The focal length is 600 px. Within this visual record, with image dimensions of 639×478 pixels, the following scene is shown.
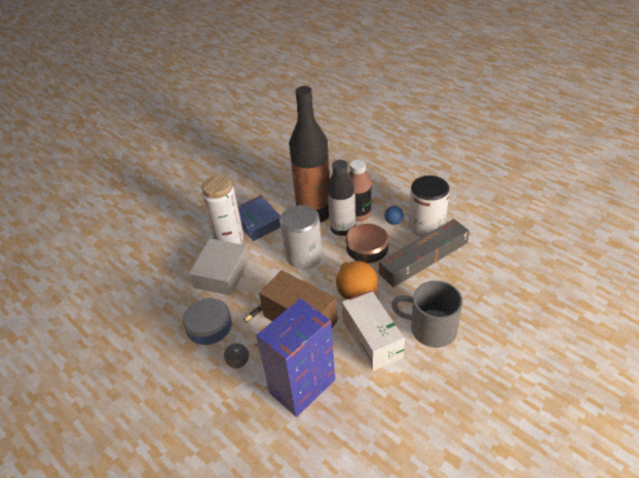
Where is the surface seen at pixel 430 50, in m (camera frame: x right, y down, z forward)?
(0.326, -0.552, 1.742)

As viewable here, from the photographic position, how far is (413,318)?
1.023m

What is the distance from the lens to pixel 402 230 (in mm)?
1233

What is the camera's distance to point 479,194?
1296 millimetres

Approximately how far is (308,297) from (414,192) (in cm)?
30.3

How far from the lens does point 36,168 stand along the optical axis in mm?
1460

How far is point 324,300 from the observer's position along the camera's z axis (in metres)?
1.027

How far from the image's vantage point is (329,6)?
1.992 metres

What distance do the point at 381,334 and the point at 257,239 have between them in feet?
1.241

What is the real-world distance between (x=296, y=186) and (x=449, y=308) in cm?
39.0

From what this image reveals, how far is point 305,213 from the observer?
112.5cm

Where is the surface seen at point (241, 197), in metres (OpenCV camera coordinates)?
(-0.175, -0.094, 1.336)

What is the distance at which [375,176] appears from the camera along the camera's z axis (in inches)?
53.46

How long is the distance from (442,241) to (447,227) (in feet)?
0.137

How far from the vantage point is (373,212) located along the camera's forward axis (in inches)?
50.20

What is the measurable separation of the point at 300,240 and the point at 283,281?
0.306 feet

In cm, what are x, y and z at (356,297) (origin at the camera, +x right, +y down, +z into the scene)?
(6.5, 10.3, 104.3)

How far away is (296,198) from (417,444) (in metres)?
0.551
